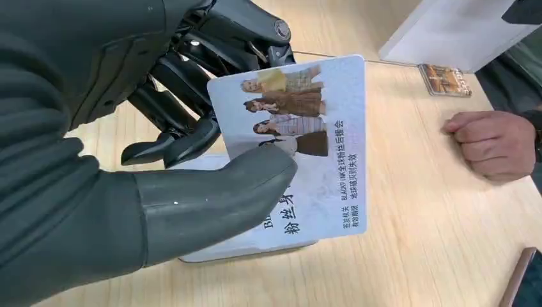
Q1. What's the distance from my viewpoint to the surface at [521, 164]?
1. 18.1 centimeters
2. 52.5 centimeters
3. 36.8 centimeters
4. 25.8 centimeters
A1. 3

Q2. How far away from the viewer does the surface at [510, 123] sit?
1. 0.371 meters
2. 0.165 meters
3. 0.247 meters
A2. 1

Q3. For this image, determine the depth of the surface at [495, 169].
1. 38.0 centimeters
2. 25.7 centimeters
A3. 1

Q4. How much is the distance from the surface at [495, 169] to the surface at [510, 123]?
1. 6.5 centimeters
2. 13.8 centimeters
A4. 1

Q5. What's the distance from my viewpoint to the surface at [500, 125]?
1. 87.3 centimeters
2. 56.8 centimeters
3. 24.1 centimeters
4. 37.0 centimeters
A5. 4

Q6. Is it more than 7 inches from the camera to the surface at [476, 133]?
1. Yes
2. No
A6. 1

